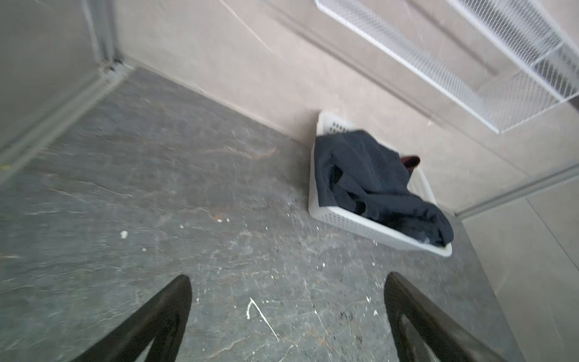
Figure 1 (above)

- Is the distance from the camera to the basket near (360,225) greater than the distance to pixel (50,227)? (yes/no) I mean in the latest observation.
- Yes.
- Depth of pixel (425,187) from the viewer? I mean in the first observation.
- 58.6 cm.
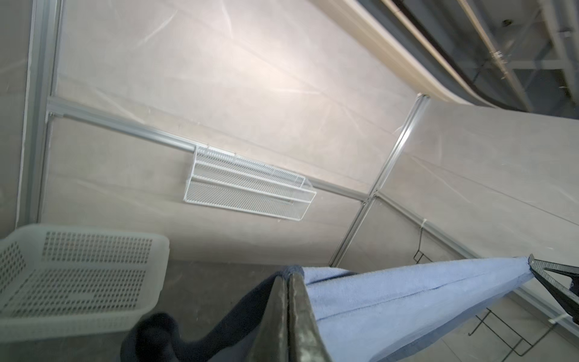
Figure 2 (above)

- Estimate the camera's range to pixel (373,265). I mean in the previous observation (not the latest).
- 45.7 cm.
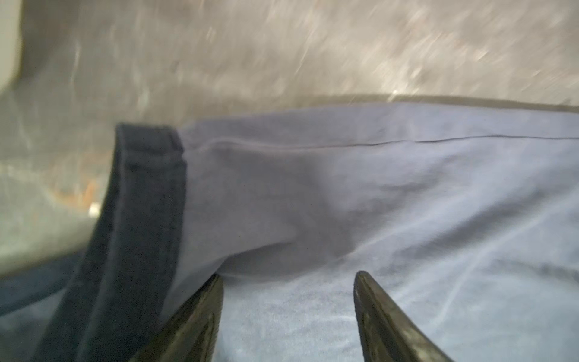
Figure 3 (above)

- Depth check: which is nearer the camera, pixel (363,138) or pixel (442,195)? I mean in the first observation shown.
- Pixel (363,138).
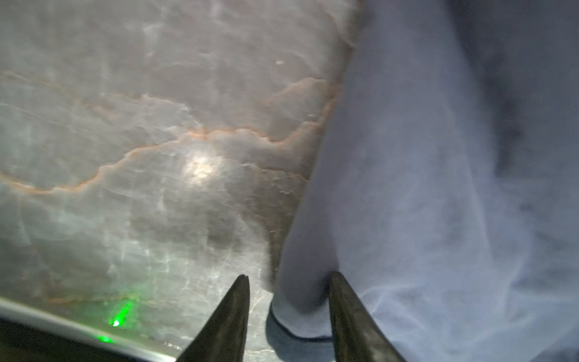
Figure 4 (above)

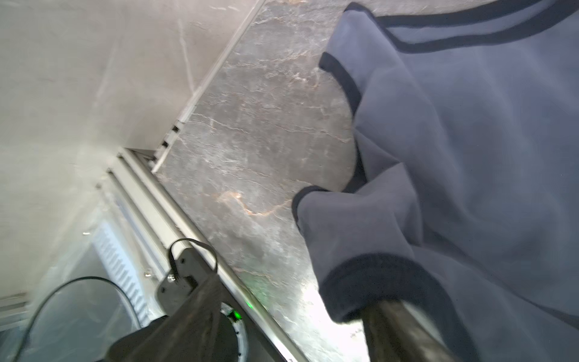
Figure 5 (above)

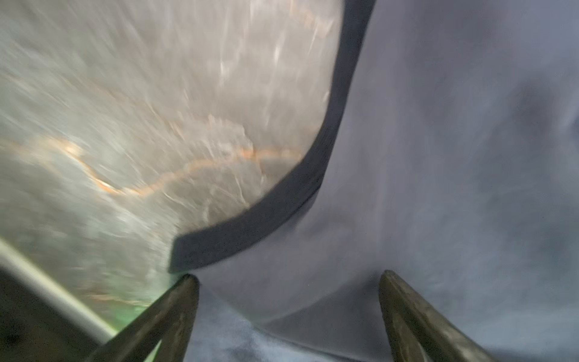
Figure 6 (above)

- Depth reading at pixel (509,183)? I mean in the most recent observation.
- 8.7 cm.
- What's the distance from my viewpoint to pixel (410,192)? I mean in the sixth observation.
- 9.5 cm.
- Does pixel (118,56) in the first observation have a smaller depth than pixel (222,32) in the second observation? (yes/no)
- Yes.
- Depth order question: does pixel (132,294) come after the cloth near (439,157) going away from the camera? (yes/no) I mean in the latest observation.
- Yes.
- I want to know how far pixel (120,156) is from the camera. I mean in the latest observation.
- 10.7 cm.
